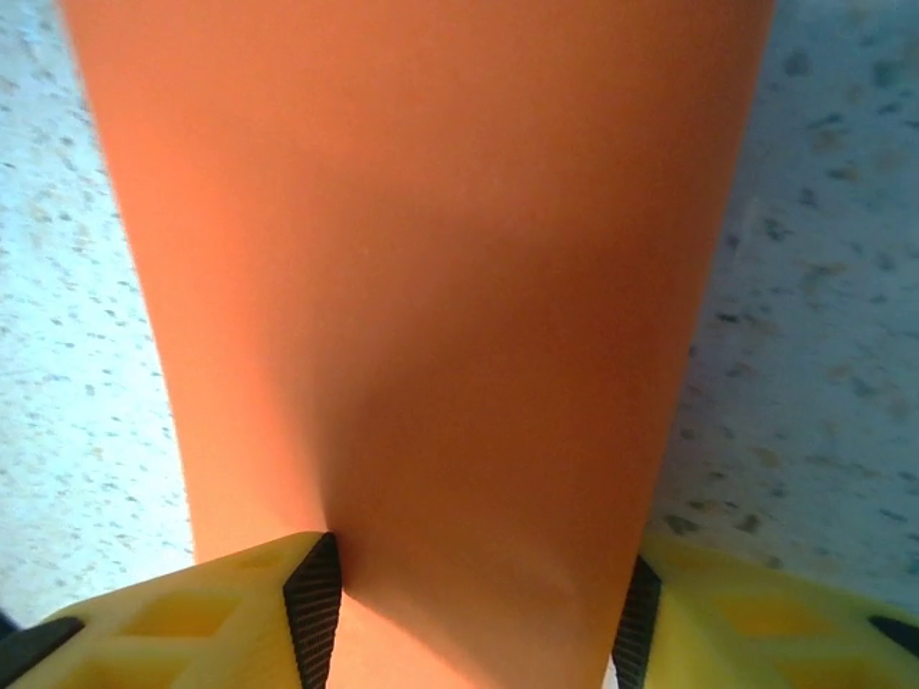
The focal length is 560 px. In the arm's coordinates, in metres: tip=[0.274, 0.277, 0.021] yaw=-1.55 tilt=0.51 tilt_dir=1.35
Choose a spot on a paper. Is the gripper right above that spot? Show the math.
Paper: pixel (432, 287)
Spot straight below the gripper: (469, 559)
Error right in the image ~ -0.001 m
Error up in the image ~ 0.047 m
Image right, in the arm's axes = (cos(yaw), sin(yaw)) = (cos(-1.55), sin(-1.55)) = (0.021, -1.000)
Image up, in the arm's axes = (-sin(yaw), cos(yaw)) = (1.000, 0.021)
Move = error right * image right + error up * image up = -0.001 * (0.021, -1.000) + 0.047 * (1.000, 0.021) = (0.047, 0.002) m
Target = tip + move = (0.274, 0.277) + (0.047, 0.002) = (0.321, 0.279) m
Distance to move = sqrt(0.047**2 + 0.002**2) = 0.047 m
Lined up (within 0.02 m)? 0.047 >= 0.02, so no
